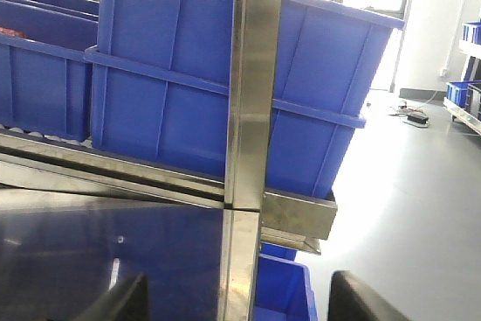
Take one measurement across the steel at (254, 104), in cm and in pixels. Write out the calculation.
True size ≈ 6.1 cm
Edges: (230, 103), (271, 105)
Size in pixels = √((271 − 230)² + (105 − 103)²) = 41 px
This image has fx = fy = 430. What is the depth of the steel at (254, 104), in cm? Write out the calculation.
Distance from the camera = focal length × true size ÷ size in pixels = 430 × 6.1 ÷ 41 = 64.0 cm
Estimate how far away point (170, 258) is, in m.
0.58
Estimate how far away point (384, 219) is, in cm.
260.0
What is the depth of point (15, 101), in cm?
81.5
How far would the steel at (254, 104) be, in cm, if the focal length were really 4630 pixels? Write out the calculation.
Distance from the camera = focal length × true size ÷ size in pixels = 4630 × 6.1 ÷ 41 = 688.9 cm
